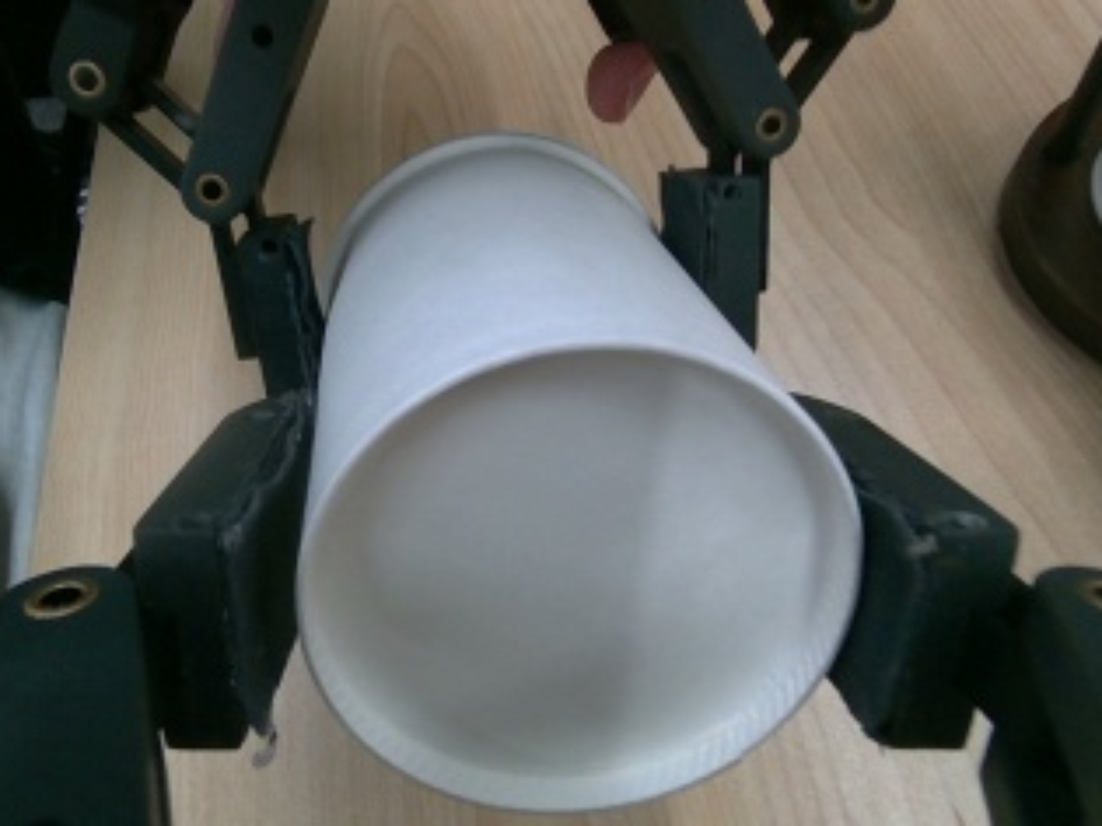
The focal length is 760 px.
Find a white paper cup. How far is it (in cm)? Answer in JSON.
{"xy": [575, 586], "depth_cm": 7.3}
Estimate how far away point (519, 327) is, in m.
0.067
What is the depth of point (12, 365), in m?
0.293
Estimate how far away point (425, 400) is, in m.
0.065
